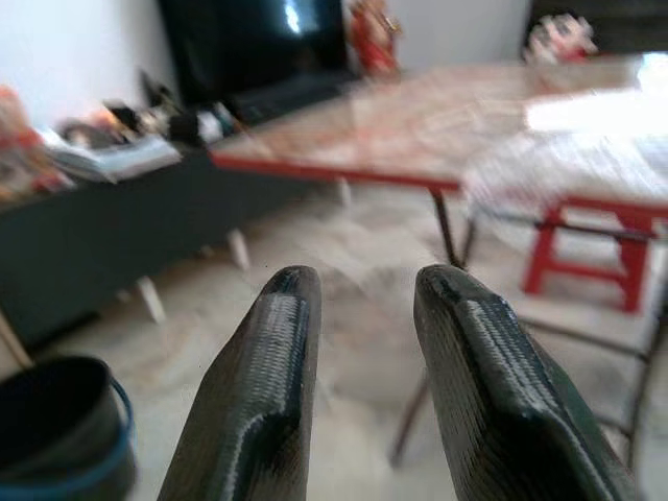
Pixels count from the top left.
**What's the depth of the spot at (1, 162) in this frame? (in millimetres) Format: JSON**
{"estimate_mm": 1062}

**dist the spot at (1, 162) to the spot at (58, 469)? (in millimetres) Format: JSON**
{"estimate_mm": 754}

**From this vantage point, how far off is the spot at (114, 414)? (in millimetres) Format: JSON**
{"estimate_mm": 898}

**Checking: how far is the spot at (466, 96) from my camera right now? (in millimetres) Format: JSON**
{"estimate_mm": 803}

